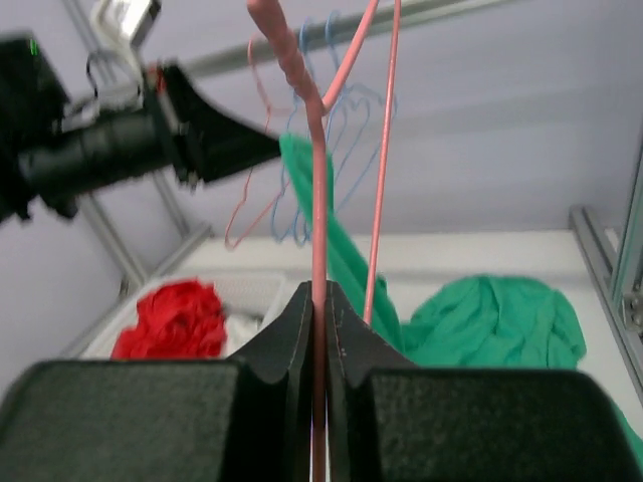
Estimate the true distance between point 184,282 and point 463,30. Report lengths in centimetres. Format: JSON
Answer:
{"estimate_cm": 70.8}
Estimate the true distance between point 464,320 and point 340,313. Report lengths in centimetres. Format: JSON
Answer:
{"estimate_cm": 61.6}
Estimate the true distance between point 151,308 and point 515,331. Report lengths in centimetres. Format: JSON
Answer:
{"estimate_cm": 64.7}
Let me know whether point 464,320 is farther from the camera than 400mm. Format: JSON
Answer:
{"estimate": true}
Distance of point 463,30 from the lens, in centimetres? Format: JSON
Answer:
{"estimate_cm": 71.7}
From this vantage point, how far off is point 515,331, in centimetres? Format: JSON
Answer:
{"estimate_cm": 63.3}
